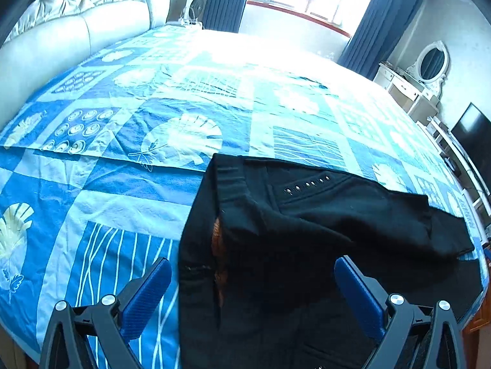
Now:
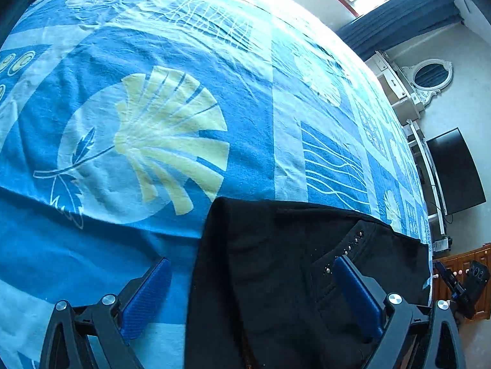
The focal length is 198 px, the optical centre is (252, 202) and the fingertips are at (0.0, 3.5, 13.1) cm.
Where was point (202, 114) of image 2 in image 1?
[208, 130]
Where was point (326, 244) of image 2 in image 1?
[287, 179]
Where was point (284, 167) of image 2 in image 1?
[257, 146]
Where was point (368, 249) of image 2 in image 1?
[339, 189]
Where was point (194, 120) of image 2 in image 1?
[204, 132]
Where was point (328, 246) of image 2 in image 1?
[288, 180]
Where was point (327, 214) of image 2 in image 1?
[288, 164]
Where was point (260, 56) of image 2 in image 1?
[244, 97]
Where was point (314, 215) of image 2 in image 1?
[275, 163]
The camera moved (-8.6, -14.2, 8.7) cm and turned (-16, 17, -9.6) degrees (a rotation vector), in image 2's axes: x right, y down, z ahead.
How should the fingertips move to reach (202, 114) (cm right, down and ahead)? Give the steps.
Same point in image 1: (208, 130)
Lens distortion: large, but it has little effect on this depth
Corrected for the turn = (208, 130) rotated by (16, -17, 9.6) degrees = (148, 28)
Shift in y = 28 - 114 = -86 px
Pixels from centre = 28 - 202 = -174 px
Depth = (focal length * move down - pixels from centre * move ahead) / shift = (198 * (-14.2) - (-174) * 8.7) / (-86) = (-2811.6 - (-1513.8)) / (-86) = -1297.8 / (-86) = 15.1 cm
Right of the camera ~ -4.2 cm
Down from the camera ~ -7.3 cm
Offset = (right, down, depth) - fingertips = (-4.2, -7.3, 15.1) - (0.0, 3.5, 13.1) = (-4.2, -10.8, 2.0) cm
Between the fingers? no
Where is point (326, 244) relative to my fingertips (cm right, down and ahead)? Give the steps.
Same point in image 1: (287, 179)
Lens distortion: small
Corrected for the turn = (287, 179) rotated by (16, -17, 9.6) degrees = (237, 122)
Shift in y = 122 - 244 = -122 px
Pixels from centre = 122 - 202 = -80 px
Depth = (focal length * move down - pixels from centre * move ahead) / shift = (198 * (-14.2) - (-80) * 8.7) / (-122) = (-2811.6 - (-696)) / (-122) = -2115.6 / (-122) = 17.3 cm
Right of the camera ~ 6.9 cm
Down from the camera ~ 4.0 cm
Offset = (right, down, depth) - fingertips = (6.9, 4.0, 17.3) - (0.0, 3.5, 13.1) = (6.9, 0.5, 4.2) cm
Between the fingers? no
